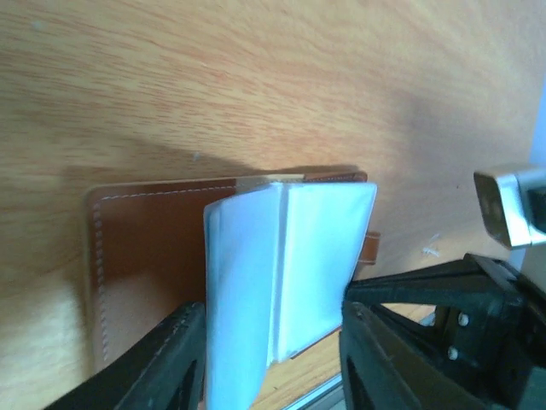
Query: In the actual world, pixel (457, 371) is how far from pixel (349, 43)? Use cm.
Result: 19
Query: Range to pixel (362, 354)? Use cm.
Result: 8
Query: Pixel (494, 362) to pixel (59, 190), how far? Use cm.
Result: 21
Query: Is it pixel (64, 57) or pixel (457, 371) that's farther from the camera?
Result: pixel (457, 371)
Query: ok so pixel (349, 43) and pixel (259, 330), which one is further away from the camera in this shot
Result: pixel (349, 43)
